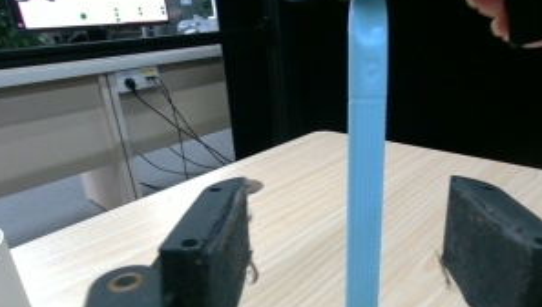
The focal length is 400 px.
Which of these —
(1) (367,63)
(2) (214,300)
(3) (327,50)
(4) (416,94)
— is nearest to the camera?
(2) (214,300)

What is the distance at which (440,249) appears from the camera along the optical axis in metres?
0.335

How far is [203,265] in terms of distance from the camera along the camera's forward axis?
6.9 centimetres

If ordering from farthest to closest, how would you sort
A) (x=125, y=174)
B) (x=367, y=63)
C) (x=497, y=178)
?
1. (x=125, y=174)
2. (x=497, y=178)
3. (x=367, y=63)

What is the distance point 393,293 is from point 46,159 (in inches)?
57.33

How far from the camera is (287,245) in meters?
0.372

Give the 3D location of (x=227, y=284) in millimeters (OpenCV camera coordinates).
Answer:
(-9, 27, 81)

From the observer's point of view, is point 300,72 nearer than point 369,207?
No

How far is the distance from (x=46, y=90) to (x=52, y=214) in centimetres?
72.5

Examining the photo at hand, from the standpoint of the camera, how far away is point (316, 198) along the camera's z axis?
464 mm

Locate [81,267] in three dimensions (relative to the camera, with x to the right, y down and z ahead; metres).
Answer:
(-0.173, 0.106, 0.381)

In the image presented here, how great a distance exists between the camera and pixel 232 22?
1.326 m

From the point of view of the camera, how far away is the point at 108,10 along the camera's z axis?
1.663m

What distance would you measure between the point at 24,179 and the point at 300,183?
127.6 cm

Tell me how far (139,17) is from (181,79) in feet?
1.160

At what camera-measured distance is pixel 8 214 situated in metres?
1.929

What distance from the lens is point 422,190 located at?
1.465ft

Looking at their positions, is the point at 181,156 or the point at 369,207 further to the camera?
the point at 181,156

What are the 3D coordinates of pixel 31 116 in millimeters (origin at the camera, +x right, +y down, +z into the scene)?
(-775, -119, 1402)

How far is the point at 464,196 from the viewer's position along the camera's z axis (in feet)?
0.288

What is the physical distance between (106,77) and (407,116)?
1.026m

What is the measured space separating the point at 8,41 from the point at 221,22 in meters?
2.452

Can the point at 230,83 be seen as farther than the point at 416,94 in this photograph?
Yes
